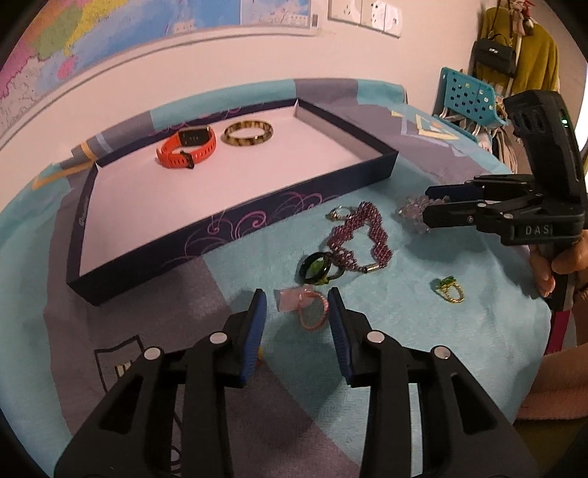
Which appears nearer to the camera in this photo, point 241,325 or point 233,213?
point 241,325

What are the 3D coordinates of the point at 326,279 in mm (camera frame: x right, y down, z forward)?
(19, 25, 136)

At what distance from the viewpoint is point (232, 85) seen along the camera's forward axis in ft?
0.999

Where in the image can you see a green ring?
[316, 268]

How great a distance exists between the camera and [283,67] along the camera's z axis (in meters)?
0.326

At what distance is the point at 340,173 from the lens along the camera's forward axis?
0.557ft

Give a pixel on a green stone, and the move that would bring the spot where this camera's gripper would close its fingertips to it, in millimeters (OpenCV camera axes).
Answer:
[448,289], offset (111, 3, 3)

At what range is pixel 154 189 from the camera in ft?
0.622

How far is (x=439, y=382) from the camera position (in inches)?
1.92

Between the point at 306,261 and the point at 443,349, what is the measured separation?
96mm

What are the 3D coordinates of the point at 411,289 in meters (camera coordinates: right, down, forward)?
(0.079, 0.036, 0.137)

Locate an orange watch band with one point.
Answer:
(185, 147)

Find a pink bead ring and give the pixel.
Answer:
(311, 307)

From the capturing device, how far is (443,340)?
4.43 inches

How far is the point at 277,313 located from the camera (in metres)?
0.126

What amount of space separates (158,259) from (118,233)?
74 millimetres

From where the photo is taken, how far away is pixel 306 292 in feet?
0.429

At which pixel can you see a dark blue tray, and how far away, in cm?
[235, 224], 14.5 cm

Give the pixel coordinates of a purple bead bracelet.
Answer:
(361,235)

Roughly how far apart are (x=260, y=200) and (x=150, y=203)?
117 mm

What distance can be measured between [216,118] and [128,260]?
0.718 ft

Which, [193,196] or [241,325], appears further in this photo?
[193,196]
